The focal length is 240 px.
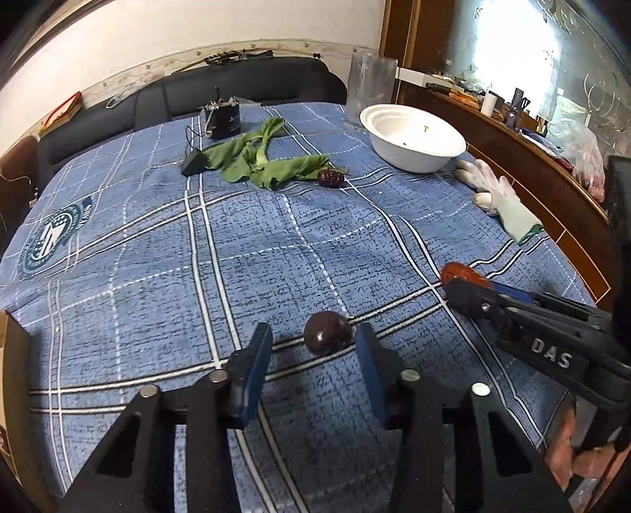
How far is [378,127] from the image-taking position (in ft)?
0.966

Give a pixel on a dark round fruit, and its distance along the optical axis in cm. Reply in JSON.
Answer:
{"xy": [327, 332], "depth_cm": 12.3}

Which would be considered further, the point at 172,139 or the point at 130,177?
the point at 172,139

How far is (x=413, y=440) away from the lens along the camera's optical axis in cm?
4.6

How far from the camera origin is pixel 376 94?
0.323m

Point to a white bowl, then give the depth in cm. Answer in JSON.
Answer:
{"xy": [414, 140], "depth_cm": 31.3}

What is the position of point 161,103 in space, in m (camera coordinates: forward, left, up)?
(0.762, 0.699, 0.741)

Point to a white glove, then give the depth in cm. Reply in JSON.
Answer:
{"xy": [501, 199], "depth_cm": 22.8}

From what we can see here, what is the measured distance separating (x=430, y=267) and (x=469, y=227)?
9.5cm

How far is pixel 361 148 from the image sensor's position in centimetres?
30.2

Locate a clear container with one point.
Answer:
[371, 85]

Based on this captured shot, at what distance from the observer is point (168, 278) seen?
0.490 feet

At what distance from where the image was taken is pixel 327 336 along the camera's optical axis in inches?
4.81

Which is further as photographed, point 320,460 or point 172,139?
point 172,139

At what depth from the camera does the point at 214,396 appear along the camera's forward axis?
0.215 feet

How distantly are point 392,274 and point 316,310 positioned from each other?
62 mm

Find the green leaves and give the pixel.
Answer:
(260, 162)

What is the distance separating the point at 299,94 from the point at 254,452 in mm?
1276

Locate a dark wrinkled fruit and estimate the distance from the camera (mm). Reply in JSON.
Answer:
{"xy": [330, 178], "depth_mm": 232}

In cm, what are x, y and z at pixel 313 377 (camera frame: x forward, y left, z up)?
(12.2, 0.0, -6.1)

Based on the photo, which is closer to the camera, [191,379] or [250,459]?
[250,459]

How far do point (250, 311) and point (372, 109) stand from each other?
1.052ft

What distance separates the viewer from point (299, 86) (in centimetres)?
94.1
